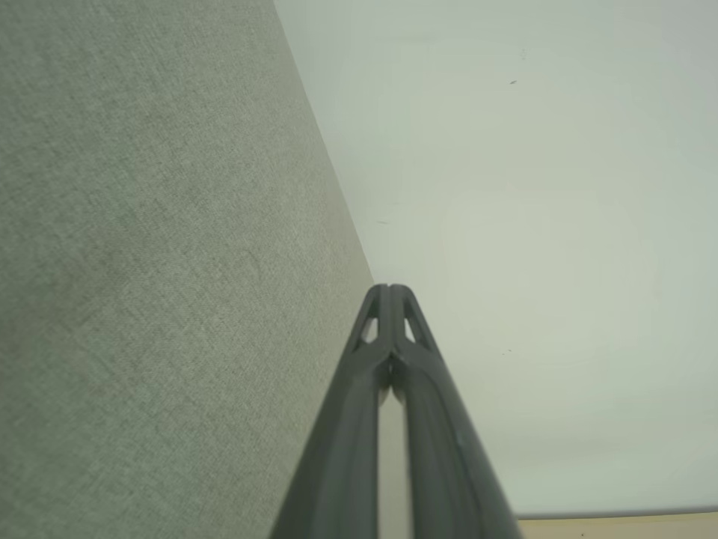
**Checking: how far is the surface at 634,434 from my camera right now?
A. 30.4 inches
B. 52.5 inches
C. 10.2 inches
D. 17.6 inches**
A.

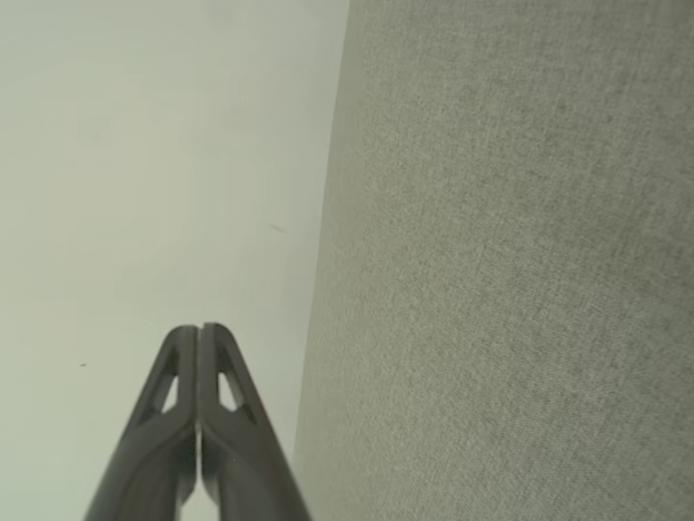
**Checking: how far is the surface at 132,33 from my camera right now?
A. 18.2 inches
B. 25.6 inches**
A.

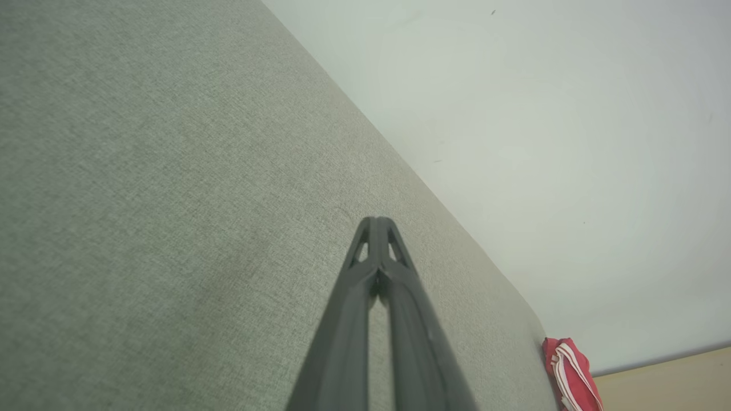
**Checking: how far is the surface at 275,43 from my camera right now?
A. 13.2 inches
B. 6.3 inches**
A.

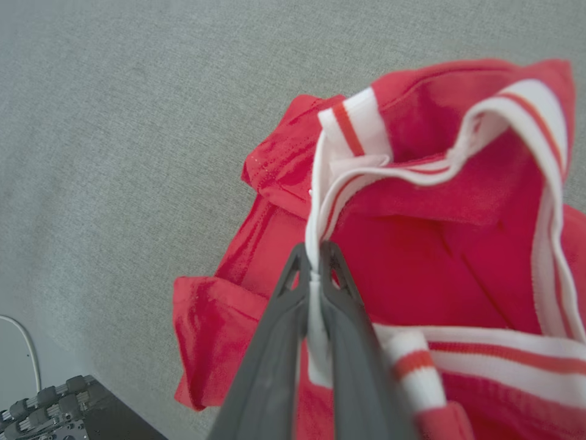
**Checking: how far is the surface at 124,274 from my camera right now?
A. 34.6 inches
B. 17.4 inches
C. 8.8 inches**
C.

